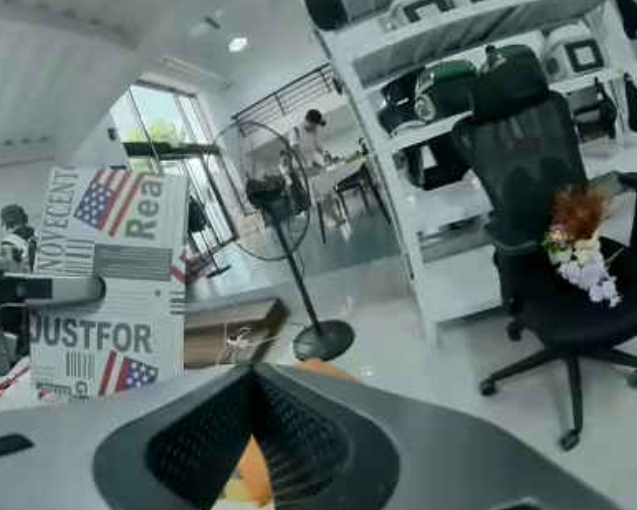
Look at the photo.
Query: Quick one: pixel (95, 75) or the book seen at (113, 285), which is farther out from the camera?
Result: pixel (95, 75)
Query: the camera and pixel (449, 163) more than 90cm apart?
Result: yes
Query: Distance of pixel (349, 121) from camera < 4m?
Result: no
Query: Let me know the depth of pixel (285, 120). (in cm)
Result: 705.6cm
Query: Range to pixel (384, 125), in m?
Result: 1.870m
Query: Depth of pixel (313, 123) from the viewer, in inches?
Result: 118.1in
